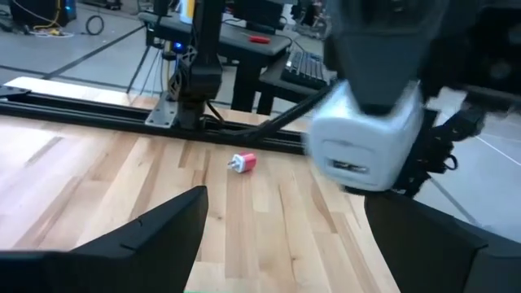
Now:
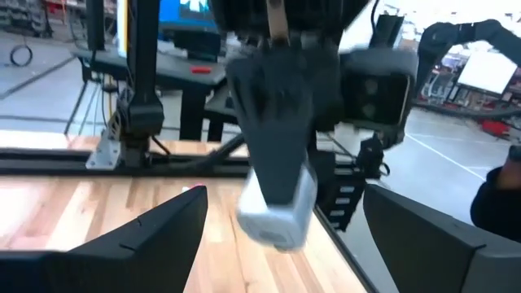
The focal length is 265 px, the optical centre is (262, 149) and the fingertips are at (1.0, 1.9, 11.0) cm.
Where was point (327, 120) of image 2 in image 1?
[439, 73]
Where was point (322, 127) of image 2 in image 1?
[428, 84]
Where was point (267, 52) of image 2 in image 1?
out of view
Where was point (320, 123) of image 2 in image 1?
[430, 74]
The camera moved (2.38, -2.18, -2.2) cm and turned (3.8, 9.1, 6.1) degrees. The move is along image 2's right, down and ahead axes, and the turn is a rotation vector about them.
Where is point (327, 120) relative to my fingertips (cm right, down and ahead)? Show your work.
Match in image 1: (439, 73)
Lens distortion: small
Corrected for the turn = (439, 73) rotated by (-3.8, -9.1, -6.1) degrees = (374, 83)
Disparity in x = 374 - 327 = 47 px
Pixels from centre = 374 - 262 = 112 px
Depth = (focal length * move right - pixels from centre * move ahead) / disparity = (265 * 2.38 - 112 * (-2.2)) / 47 = (630.7 - (-246.4)) / 47 = 877.1 / 47 = 18.7 cm
Right of the camera = (x - centre x) * depth / focal length = (327 - 262) * 18.7 / 265 = 4.6 cm
Down from the camera = (y - centre y) * depth / focal length = (120 - 149) * 18.7 / 265 = -2.0 cm
From the fingertips = (right, down, depth) - fingertips = (4.6, -2.0, 18.7) - (1.0, 1.9, 11.0) = (3.6, -3.9, 7.7) cm
Between the fingers? no
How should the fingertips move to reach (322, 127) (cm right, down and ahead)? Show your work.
Match in image 1: (428, 84)
Lens distortion: small
Corrected for the turn = (428, 84) rotated by (-3.8, -9.1, -6.1) degrees = (366, 93)
Disparity in x = 366 - 322 = 44 px
Pixels from centre = 366 - 262 = 104 px
Depth = (focal length * move right - pixels from centre * move ahead) / disparity = (265 * 2.38 - 104 * (-2.2)) / 44 = (630.7 - (-228.8)) / 44 = 859.5 / 44 = 19.5 cm
Right of the camera = (x - centre x) * depth / focal length = (322 - 262) * 19.5 / 265 = 4.4 cm
Down from the camera = (y - centre y) * depth / focal length = (127 - 149) * 19.5 / 265 = -1.6 cm
From the fingertips = (right, down, depth) - fingertips = (4.4, -1.6, 19.5) - (1.0, 1.9, 11.0) = (3.4, -3.5, 8.5) cm
Between the fingers? no
